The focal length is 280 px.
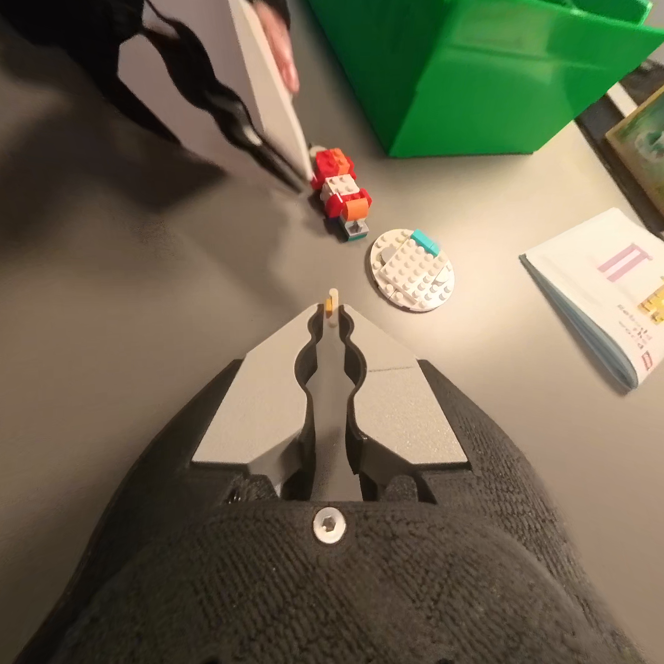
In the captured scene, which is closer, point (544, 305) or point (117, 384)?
point (117, 384)

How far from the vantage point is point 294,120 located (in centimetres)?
12.1

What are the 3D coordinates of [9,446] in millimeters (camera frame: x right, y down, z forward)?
(-130, 46, 112)

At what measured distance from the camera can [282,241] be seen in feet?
0.586

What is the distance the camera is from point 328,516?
0.052 meters

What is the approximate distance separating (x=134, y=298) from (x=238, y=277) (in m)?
0.053

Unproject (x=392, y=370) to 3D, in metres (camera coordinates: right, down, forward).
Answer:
(0.020, 0.013, 0.091)

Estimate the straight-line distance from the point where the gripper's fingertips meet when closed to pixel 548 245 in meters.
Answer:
0.217

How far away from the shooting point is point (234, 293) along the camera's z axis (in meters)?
0.158

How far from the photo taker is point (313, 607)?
41 millimetres

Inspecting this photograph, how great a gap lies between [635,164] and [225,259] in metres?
0.474

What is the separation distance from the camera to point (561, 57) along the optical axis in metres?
0.190

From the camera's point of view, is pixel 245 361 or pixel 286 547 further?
pixel 245 361

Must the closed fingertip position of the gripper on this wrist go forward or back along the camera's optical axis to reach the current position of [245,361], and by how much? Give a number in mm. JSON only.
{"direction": "back", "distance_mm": 58}

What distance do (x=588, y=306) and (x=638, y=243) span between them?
13.4 centimetres

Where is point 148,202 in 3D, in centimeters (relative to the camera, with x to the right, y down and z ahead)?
(-10.8, -7.6, 16.4)

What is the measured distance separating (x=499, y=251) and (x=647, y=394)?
0.152 metres

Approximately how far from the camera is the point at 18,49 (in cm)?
17.9

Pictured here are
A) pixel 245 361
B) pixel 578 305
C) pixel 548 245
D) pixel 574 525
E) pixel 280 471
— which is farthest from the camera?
pixel 548 245

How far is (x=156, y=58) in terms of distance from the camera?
12.1 cm

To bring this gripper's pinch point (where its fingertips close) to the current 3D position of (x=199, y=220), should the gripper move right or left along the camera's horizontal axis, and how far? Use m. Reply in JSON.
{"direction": "left", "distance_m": 0.080}

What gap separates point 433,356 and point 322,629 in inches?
6.05

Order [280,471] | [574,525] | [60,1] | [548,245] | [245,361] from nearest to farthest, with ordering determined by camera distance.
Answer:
[280,471]
[245,361]
[60,1]
[574,525]
[548,245]

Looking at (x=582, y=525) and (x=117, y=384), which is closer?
(x=117, y=384)

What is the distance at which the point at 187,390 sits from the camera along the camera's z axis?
0.135 meters

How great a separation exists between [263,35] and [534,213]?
0.259m

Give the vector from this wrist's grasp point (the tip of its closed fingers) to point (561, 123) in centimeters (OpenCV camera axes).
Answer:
(21.3, -18.0, 10.4)
